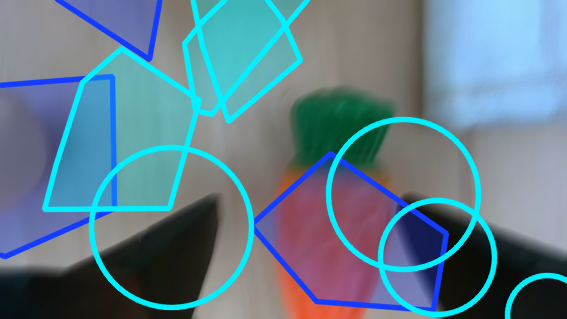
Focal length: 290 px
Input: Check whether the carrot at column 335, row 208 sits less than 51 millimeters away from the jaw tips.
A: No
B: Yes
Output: B
